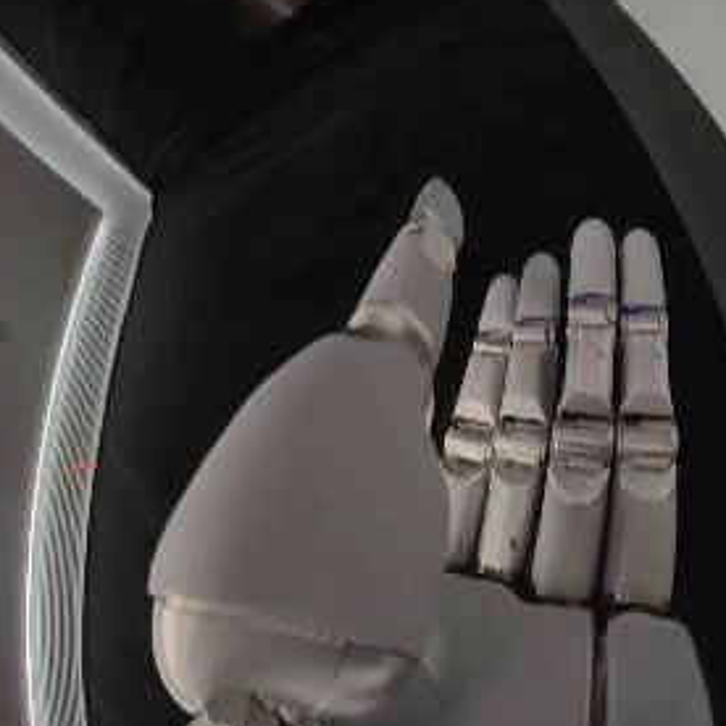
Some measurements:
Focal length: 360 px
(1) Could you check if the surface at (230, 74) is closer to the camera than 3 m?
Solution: yes
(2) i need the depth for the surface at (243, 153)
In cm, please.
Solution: 144.7 cm
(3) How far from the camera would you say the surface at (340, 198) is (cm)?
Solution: 106.6 cm
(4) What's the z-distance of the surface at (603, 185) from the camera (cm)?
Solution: 67.1 cm
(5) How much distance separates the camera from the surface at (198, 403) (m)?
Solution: 1.158 m
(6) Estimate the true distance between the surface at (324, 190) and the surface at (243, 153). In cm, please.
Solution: 60.1 cm
